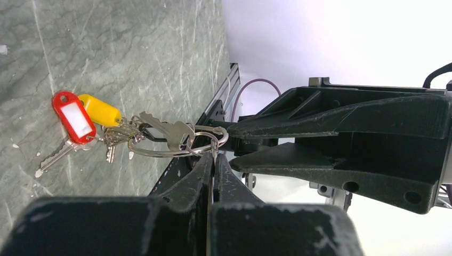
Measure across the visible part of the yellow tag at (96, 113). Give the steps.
Physical span ≈ 2.1 cm
Endpoints: (93, 121), (103, 101)
Apparent span = sqrt((103 - 93)^2 + (121 - 101)^2) = 22 px
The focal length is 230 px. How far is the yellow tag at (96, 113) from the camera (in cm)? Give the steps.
Distance from the camera = focal length * physical span / apparent span = 230 * 2.1 / 22 = 22.0 cm
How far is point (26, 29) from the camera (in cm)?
17.0
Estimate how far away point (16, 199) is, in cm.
17.1
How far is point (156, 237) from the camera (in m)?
0.034
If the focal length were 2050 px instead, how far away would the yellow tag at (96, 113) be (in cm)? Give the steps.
Distance from the camera = focal length * physical span / apparent span = 2050 * 2.1 / 22 = 195.7 cm
